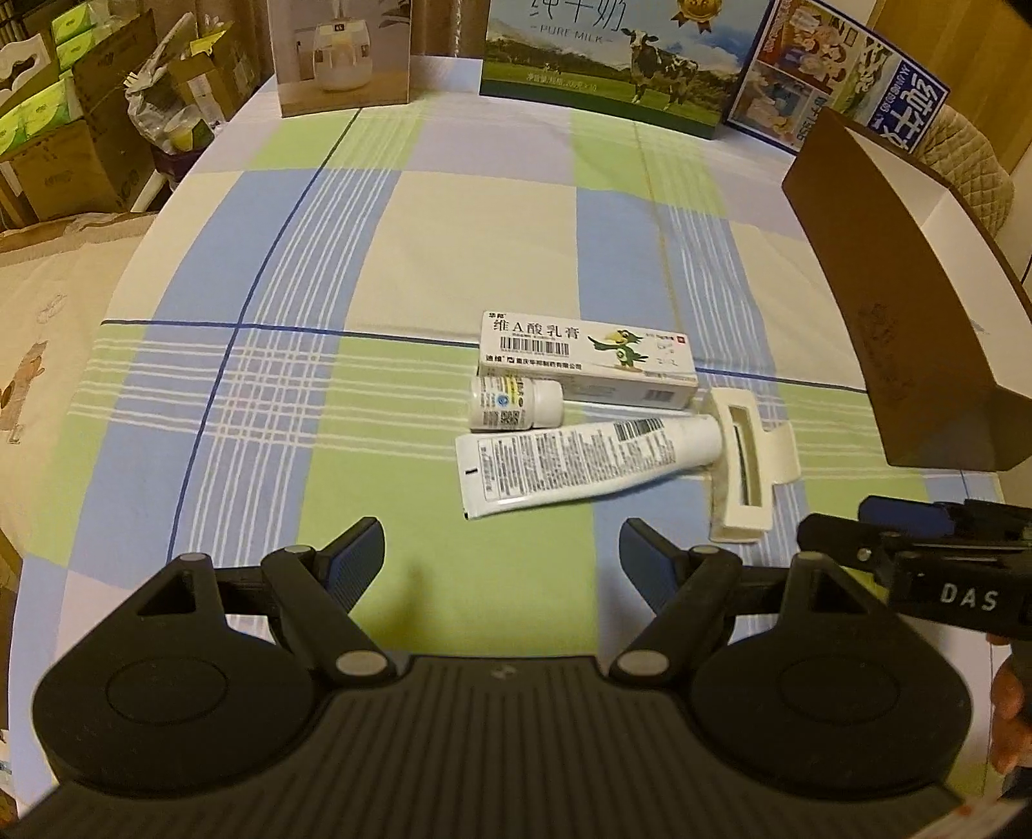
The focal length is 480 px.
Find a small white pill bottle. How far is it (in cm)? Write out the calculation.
Location: (512, 403)
Edges: (470, 403), (563, 407)
Apparent size = √((563 - 470)² + (407 - 403)²) = 93 px
Real size ≈ 4.8 cm
Depth = focal length × real size / apparent size = 480 × 4.8 / 93 = 24.8 cm
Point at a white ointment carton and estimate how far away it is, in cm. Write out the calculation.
Location: (587, 355)
Edges: (582, 400), (592, 321)
Apparent size = √((592 - 582)² + (400 - 321)²) = 80 px
Real size ≈ 4.6 cm
Depth = focal length × real size / apparent size = 480 × 4.6 / 80 = 27.6 cm
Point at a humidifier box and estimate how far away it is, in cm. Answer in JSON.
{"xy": [341, 55], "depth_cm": 34.2}
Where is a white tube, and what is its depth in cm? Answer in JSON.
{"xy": [580, 462], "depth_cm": 24.4}
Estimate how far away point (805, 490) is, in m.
0.260
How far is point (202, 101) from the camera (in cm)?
66.3
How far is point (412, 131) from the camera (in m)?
0.388
